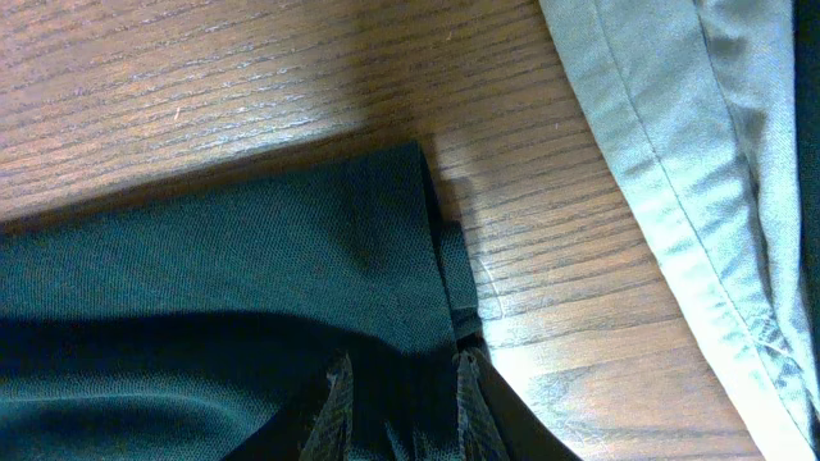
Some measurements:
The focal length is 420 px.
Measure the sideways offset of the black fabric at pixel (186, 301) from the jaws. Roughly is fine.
71 mm left
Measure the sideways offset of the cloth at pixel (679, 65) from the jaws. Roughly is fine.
73 mm right
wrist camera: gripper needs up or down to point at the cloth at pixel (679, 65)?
up
